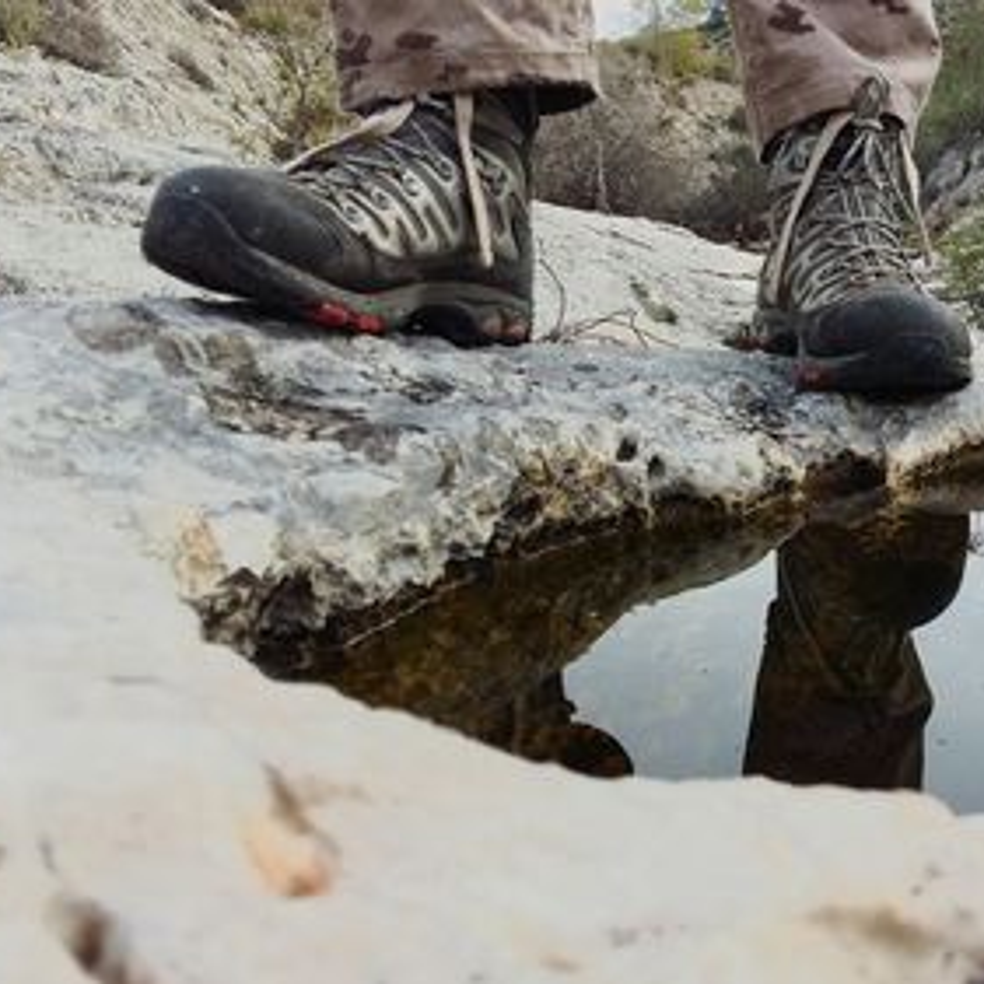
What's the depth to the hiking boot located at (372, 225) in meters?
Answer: Approximately 1.57 m
